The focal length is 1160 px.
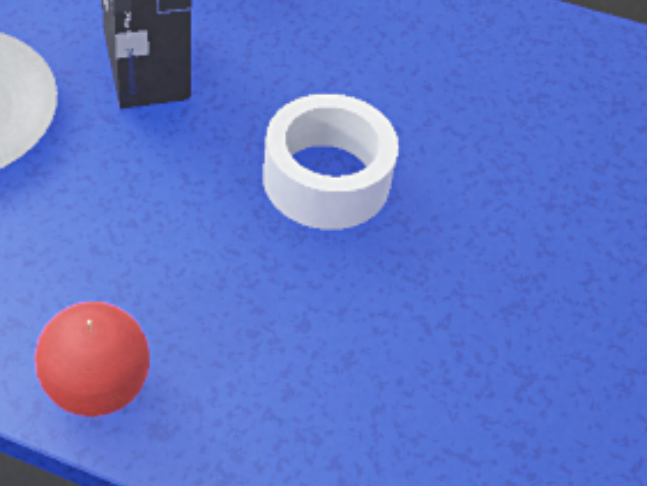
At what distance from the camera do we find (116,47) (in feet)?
3.089

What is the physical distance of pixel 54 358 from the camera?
2.533 feet

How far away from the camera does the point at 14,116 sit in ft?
3.206

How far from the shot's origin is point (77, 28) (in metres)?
1.058

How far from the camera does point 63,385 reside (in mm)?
771

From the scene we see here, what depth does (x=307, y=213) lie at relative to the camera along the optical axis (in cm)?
93.1

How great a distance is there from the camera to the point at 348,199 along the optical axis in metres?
0.916

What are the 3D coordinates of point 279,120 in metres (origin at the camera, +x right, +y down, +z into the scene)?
(-0.037, -0.100, 0.945)

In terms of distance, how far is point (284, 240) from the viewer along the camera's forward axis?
3.059 feet

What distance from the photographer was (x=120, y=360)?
2.546 ft
